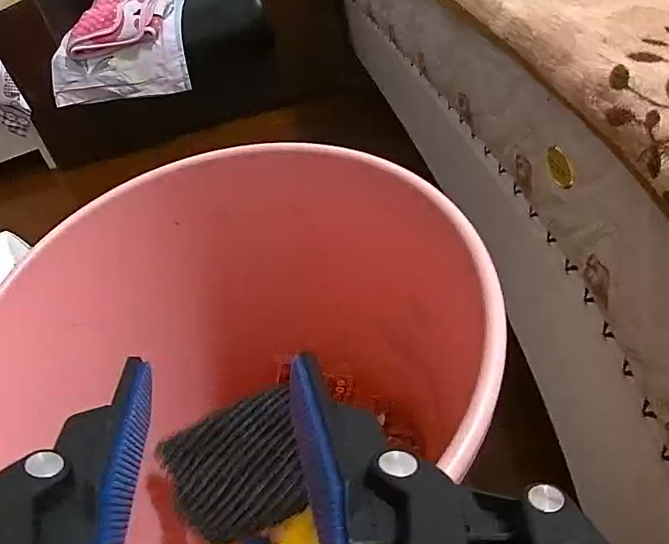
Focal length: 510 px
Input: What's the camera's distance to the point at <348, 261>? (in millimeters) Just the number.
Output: 271
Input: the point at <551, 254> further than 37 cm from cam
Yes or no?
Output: yes
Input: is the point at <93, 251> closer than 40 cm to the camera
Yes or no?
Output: yes
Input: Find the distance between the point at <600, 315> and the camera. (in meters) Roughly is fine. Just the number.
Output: 0.40
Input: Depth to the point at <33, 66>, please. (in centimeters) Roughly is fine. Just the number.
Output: 110
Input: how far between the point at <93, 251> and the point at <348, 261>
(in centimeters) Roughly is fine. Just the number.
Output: 14
